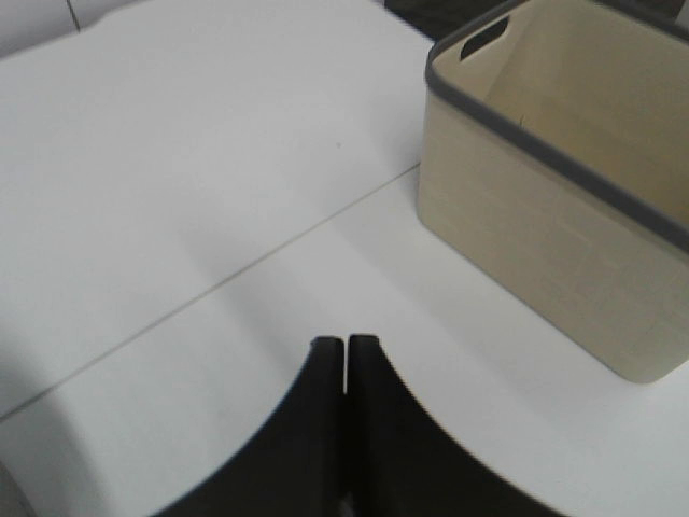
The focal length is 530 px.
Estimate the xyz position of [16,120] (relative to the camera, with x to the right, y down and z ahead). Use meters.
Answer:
(-0.474, -0.167, 0.781)

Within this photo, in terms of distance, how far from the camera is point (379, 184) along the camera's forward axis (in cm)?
70.3

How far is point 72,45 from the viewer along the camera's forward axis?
897 millimetres

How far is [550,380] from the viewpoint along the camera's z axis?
21.17 inches

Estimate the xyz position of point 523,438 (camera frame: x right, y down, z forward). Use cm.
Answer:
(17.0, 19.2, 50.3)

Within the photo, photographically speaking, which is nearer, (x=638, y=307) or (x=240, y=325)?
(x=638, y=307)

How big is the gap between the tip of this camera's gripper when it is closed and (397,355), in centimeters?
44.7

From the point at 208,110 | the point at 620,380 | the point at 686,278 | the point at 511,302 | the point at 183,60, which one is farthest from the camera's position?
the point at 183,60

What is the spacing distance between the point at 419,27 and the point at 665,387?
6.590ft

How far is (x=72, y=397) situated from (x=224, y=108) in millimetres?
450

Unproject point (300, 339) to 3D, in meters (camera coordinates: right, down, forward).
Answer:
(-0.044, 0.112, 0.566)

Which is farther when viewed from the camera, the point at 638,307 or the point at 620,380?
the point at 620,380

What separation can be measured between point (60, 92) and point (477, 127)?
660 millimetres

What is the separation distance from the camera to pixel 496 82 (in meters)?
0.650

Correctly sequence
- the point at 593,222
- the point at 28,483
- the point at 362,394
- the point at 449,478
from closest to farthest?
the point at 449,478 < the point at 362,394 < the point at 593,222 < the point at 28,483

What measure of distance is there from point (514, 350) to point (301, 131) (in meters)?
0.416

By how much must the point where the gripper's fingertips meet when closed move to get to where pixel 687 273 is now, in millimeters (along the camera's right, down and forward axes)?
(258, -3, 281)

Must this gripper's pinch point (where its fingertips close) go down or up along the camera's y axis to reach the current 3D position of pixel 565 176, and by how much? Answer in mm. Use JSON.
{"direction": "up", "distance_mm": 79}

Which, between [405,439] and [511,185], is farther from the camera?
[511,185]

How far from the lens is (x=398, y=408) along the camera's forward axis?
0.086 metres

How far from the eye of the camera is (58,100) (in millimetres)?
808

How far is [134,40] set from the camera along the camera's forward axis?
0.904 m

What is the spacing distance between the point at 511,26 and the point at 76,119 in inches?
23.97

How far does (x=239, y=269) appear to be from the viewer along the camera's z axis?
62.1 cm

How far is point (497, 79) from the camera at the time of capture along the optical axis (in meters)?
0.647

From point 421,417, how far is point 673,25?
613 millimetres

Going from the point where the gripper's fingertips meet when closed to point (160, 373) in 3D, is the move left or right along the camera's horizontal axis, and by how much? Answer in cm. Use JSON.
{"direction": "left", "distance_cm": 18.5}
